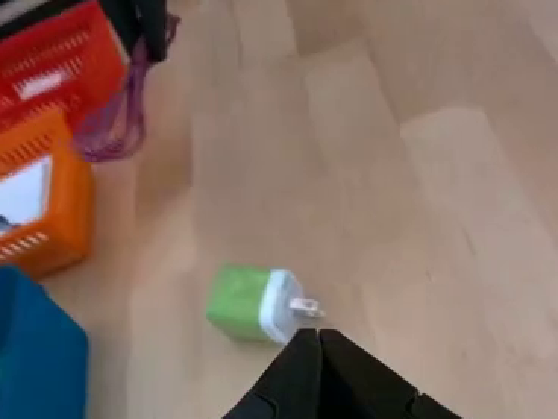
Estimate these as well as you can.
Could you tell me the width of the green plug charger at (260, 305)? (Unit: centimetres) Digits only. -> 3.5
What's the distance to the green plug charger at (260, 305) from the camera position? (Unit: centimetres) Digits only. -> 23.7
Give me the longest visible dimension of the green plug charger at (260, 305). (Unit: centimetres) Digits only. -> 5.7
